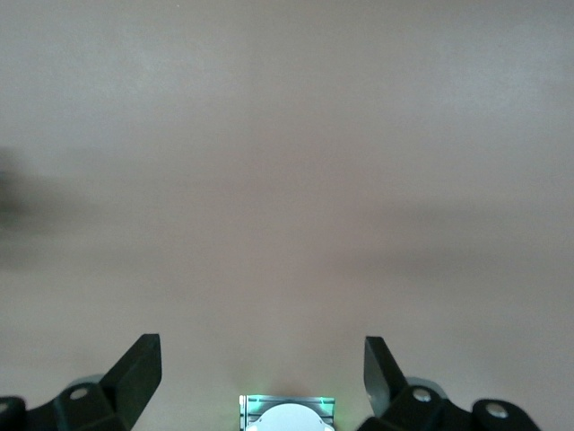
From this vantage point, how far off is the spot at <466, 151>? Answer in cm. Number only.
58.0
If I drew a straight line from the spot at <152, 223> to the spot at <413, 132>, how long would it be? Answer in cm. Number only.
47.4
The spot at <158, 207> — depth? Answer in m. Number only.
0.606
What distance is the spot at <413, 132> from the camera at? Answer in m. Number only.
0.572
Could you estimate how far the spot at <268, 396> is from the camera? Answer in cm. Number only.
71.8
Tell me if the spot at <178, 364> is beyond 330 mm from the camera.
Yes
